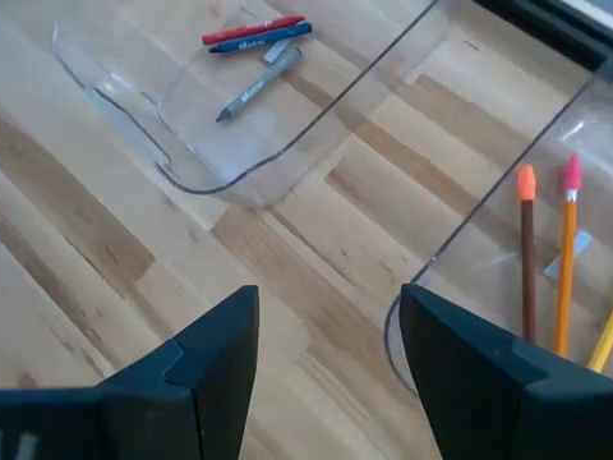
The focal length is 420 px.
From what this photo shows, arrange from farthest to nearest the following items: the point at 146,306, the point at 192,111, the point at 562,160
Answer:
the point at 192,111 → the point at 146,306 → the point at 562,160

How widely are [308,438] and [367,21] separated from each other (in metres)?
0.331

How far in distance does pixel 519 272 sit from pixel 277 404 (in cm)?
19.9

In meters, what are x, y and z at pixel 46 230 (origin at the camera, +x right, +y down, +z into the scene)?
(-0.228, 0.001, 0.355)

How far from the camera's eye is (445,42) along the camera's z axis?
33.1cm

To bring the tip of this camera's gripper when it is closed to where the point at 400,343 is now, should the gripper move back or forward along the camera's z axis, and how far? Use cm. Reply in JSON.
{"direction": "forward", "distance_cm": 19.3}

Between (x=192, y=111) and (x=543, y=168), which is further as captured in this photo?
(x=192, y=111)

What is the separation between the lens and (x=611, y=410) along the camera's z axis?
4.5cm

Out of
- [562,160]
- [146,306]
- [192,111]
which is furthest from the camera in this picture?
[192,111]

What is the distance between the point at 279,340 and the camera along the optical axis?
1.030 ft

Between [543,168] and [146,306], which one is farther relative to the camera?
[146,306]

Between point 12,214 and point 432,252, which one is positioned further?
point 12,214

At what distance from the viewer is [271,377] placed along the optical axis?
0.311 meters

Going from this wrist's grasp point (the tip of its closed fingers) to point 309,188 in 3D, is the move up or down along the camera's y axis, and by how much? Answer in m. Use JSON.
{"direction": "up", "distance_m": 0.052}

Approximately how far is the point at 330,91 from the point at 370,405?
0.801 ft

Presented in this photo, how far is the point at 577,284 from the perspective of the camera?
290mm

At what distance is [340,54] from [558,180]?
19.3 centimetres

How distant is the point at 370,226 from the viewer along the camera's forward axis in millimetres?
318

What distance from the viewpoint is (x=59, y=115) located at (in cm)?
37.2

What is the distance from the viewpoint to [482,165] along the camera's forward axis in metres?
0.313

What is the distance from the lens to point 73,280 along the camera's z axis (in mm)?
344

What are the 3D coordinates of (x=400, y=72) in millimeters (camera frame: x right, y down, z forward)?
(75, -126, 333)

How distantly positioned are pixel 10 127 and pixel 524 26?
17.75 inches

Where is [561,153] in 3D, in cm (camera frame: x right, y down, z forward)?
(18.5, -5.5, 30.4)

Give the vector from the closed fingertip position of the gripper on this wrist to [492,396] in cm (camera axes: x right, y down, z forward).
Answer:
(2.2, 0.8, -4.3)

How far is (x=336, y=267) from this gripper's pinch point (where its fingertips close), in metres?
0.208

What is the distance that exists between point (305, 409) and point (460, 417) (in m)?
0.249
